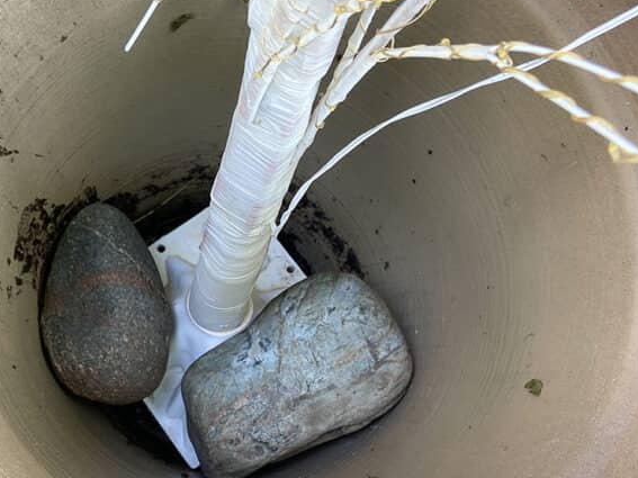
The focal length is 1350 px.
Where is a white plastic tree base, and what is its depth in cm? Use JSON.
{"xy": [191, 335], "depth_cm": 96.0}
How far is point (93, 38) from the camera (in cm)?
86.1
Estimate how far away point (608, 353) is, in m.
0.771
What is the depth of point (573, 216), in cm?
81.0
